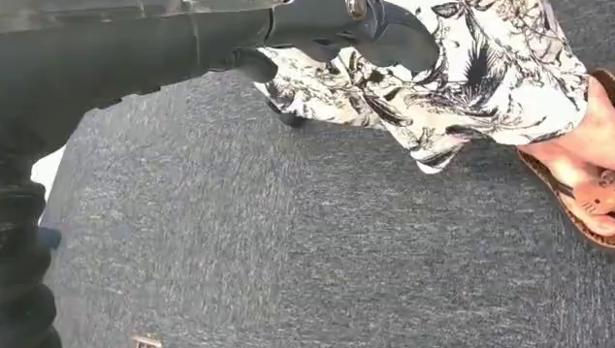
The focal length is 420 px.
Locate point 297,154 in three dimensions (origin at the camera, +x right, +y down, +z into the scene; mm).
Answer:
(-19, -38, 836)

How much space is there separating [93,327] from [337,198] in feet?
2.67

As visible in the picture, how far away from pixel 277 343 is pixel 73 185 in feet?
3.33

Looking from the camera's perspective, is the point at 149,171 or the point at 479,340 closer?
the point at 479,340

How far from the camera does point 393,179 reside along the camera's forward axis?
683mm

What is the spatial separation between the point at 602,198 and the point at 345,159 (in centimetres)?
42.8

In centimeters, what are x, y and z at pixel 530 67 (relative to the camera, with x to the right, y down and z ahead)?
(21.3, -10.2, 38.7)

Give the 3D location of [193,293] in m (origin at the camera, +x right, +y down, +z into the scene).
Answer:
(-0.247, 0.261, 0.912)

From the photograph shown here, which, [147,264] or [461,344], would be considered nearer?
[461,344]

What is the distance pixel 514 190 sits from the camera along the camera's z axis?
554 millimetres

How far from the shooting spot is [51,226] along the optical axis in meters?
1.42

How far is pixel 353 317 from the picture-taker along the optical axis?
0.65 metres

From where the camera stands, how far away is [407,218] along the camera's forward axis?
64.5cm

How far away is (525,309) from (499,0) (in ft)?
1.21

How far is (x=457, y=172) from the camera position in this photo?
0.61m

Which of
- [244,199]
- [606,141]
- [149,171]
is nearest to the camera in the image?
[606,141]

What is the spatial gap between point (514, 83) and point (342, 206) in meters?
0.40

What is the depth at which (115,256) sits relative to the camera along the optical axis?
44.99 inches

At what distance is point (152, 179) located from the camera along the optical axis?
1.13 meters

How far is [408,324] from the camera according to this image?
0.59 m

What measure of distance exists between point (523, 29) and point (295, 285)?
0.54 metres

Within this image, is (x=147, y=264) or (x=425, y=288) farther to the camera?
(x=147, y=264)

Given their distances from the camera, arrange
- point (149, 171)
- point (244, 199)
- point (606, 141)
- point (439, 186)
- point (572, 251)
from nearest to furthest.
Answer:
point (606, 141) → point (572, 251) → point (439, 186) → point (244, 199) → point (149, 171)
